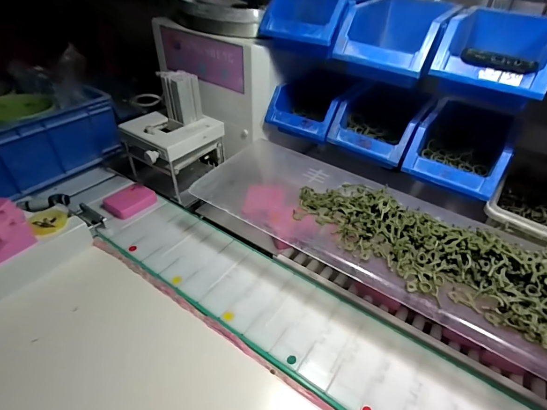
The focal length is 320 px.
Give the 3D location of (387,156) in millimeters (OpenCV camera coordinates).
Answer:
(171, -73, 465)

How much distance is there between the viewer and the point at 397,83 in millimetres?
429

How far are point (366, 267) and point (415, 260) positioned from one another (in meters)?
0.06

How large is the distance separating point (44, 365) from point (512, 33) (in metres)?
0.75

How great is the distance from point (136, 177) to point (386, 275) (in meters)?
0.49

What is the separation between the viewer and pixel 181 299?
0.43 metres

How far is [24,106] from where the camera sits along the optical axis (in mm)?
664

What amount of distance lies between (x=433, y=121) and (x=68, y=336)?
58.0 centimetres

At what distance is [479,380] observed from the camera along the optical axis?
13.71 inches

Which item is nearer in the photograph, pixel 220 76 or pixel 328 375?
pixel 328 375

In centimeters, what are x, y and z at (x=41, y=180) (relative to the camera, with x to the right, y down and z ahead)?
(-42.4, -4.4, 62.3)

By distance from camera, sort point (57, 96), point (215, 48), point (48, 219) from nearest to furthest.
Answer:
point (48, 219) → point (215, 48) → point (57, 96)

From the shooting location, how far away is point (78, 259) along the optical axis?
48.0 centimetres

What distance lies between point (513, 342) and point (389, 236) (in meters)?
0.15

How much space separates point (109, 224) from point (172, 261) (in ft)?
0.42

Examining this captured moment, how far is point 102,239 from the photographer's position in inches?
20.30

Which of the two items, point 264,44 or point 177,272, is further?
point 264,44

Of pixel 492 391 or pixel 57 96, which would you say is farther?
pixel 57 96

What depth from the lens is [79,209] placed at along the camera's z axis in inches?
21.25

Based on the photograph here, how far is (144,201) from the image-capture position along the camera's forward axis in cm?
56.5

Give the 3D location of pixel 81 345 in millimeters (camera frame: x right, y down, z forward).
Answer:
(-250, 184, 441)

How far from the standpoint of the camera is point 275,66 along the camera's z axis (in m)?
0.55

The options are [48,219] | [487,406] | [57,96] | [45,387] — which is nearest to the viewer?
[487,406]
